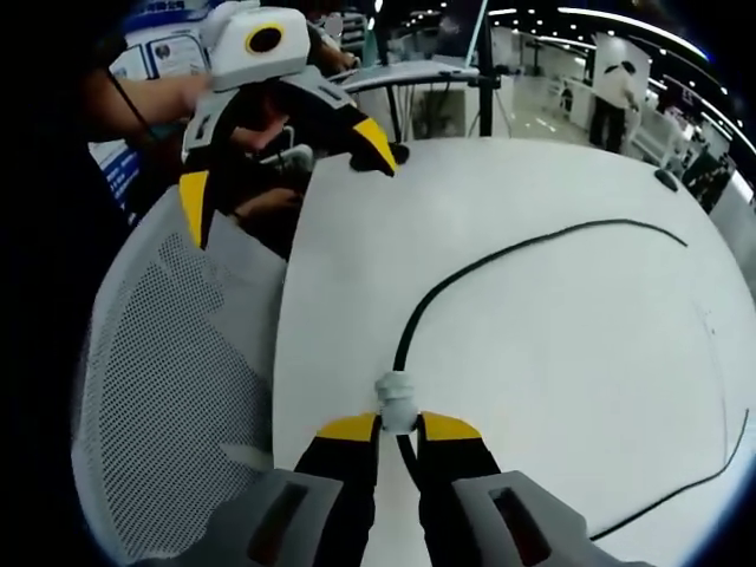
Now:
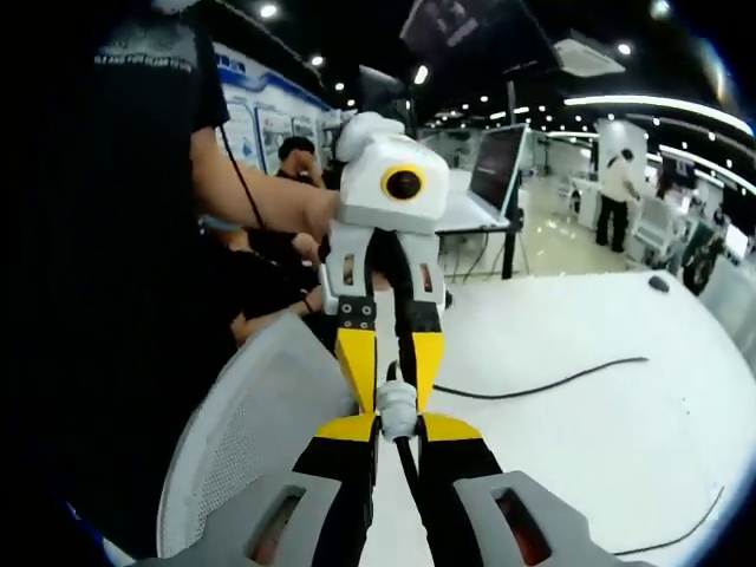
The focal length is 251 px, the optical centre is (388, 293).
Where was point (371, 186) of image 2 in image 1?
moved
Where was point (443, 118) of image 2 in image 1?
[419, 17]
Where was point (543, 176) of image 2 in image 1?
[532, 76]
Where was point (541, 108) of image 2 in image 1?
[531, 11]
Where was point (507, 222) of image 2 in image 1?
[476, 71]
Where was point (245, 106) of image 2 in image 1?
[188, 37]
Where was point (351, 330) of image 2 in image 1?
moved
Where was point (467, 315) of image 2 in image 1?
[427, 170]
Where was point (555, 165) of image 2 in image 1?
[546, 67]
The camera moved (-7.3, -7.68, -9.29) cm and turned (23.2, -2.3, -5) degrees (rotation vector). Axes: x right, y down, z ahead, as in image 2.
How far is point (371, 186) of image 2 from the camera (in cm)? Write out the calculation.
Same point in image 1: it moved, so can't triangulate
Depth ~ 15.0 cm
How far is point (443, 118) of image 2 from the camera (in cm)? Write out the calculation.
Same point in image 1: (419, 17)
Lens distortion: too large to triangulate
Depth ~ 417.8 cm
